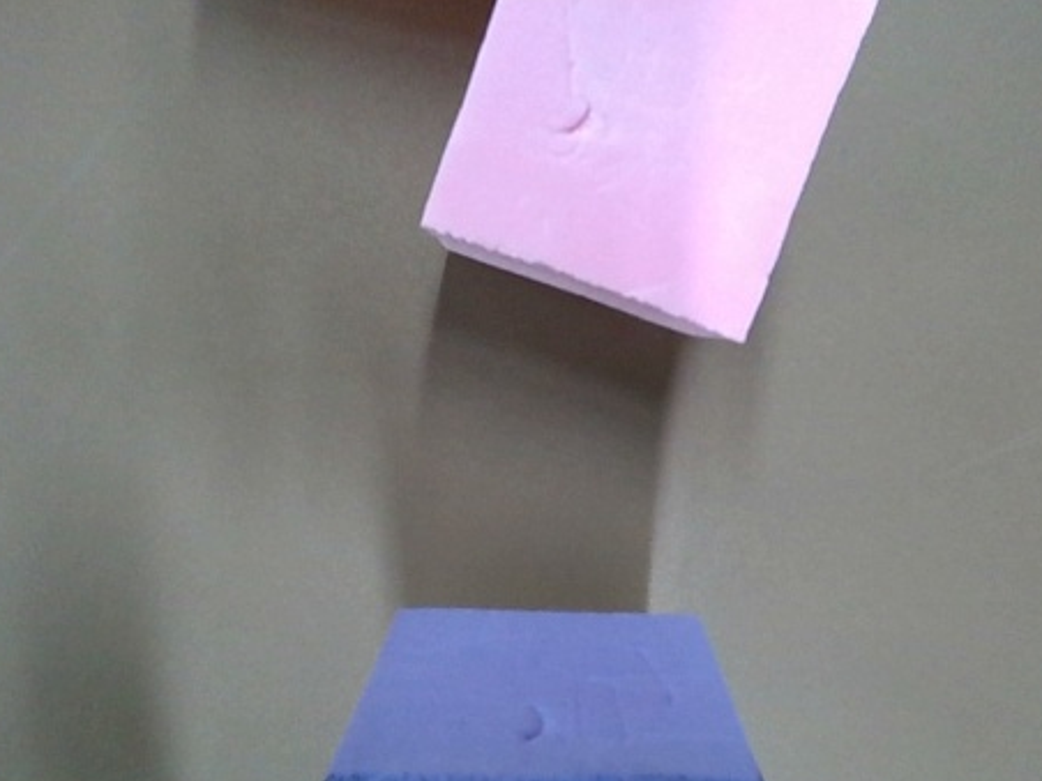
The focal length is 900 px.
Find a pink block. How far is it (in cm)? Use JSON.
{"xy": [660, 72], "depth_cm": 14.8}
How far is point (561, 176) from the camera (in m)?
0.150
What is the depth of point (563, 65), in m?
0.146
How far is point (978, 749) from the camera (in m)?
0.246
